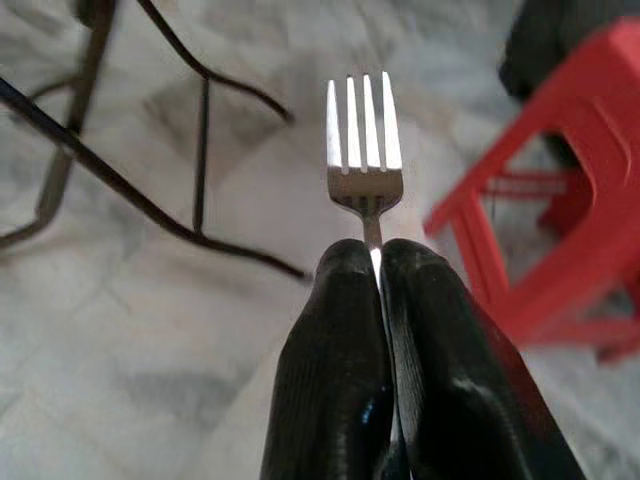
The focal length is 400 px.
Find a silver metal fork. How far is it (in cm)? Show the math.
Position in the image: (365, 187)
Edge pixels: (328, 181), (402, 179)
Span in the image = sqrt((402 - 328)**2 + (181 - 179)**2) = 74 px
True span ~ 2.2 cm
Distance from the camera = focal length * true span / span in the image = 400 * 2.2 / 74 = 11.9 cm
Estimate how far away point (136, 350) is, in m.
0.690
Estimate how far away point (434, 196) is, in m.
0.945
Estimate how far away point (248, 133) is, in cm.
97.2
